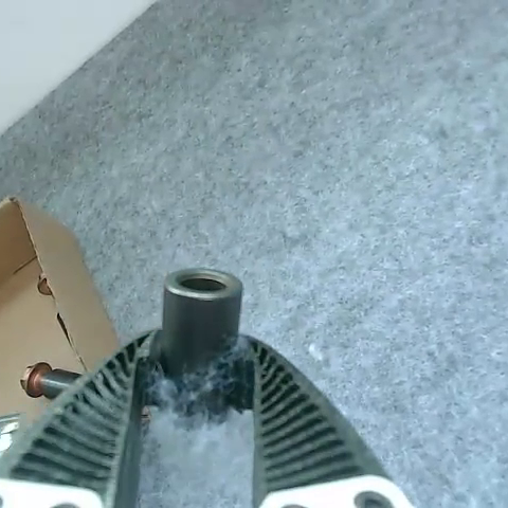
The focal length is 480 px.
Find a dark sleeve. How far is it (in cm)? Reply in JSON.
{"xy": [202, 307], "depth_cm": 10.7}
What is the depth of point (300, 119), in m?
0.29
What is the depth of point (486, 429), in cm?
19.5
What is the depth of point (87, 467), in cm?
8.1
